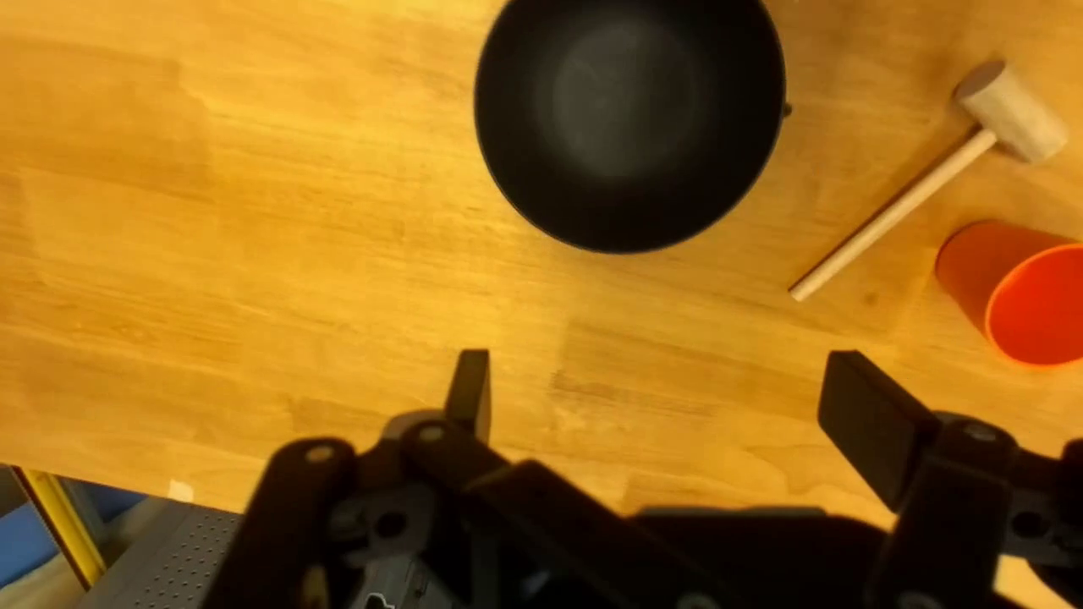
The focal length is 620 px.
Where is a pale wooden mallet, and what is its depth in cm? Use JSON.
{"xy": [1020, 123], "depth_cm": 36.8}
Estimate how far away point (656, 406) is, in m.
0.505
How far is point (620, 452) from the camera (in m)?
0.526
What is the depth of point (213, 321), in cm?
51.8
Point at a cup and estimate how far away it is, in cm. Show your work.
Location: (1009, 267)
Endpoints: (1009, 224), (1009, 357)
Apparent size = 357 - 224 = 133 px
Real size: about 8.4 cm
Distance from the camera = focal length * real size / apparent size = 620 * 8.4 / 133 = 39.2 cm
